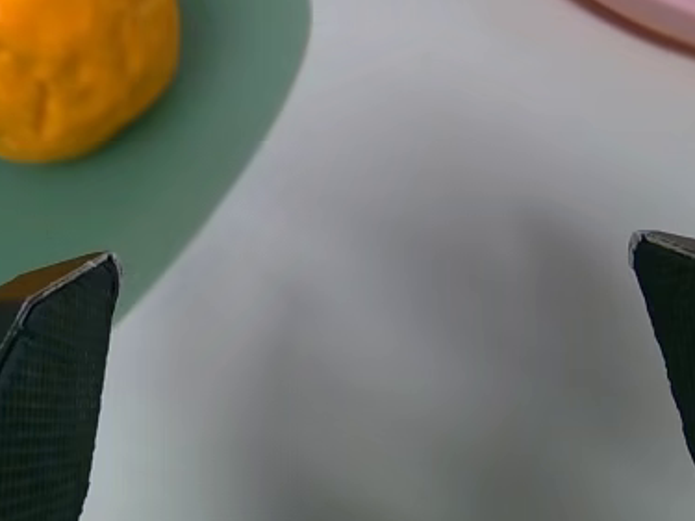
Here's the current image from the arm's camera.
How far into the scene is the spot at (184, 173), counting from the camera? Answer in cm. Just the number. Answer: 17.9
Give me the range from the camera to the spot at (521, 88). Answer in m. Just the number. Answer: 0.199
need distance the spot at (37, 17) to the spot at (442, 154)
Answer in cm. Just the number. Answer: 10.1
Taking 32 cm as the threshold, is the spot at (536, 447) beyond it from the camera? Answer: No
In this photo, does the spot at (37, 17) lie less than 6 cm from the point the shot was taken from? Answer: No
